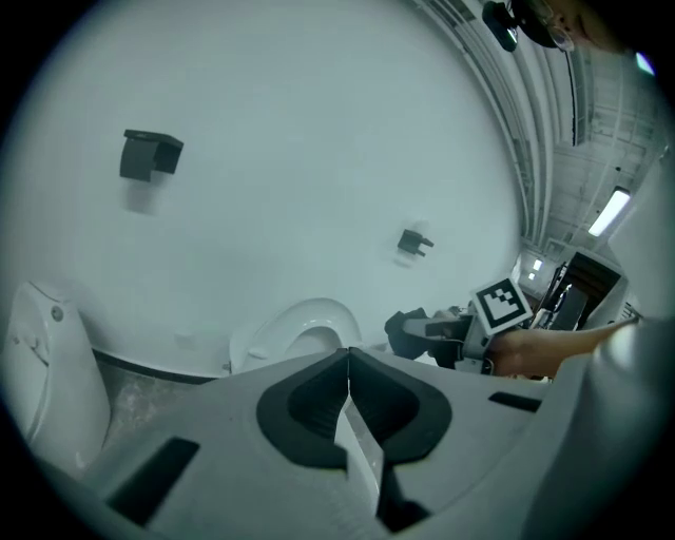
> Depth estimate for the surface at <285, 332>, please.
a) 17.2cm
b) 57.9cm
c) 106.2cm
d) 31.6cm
d) 31.6cm
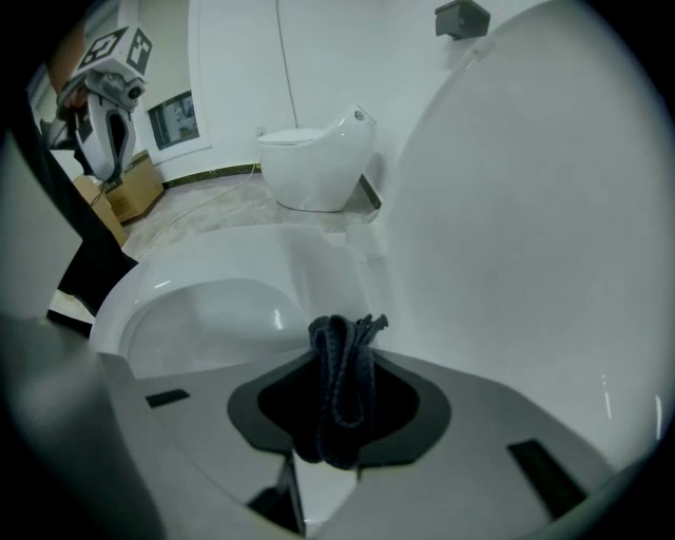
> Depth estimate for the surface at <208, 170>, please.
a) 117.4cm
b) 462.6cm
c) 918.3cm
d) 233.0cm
a) 117.4cm
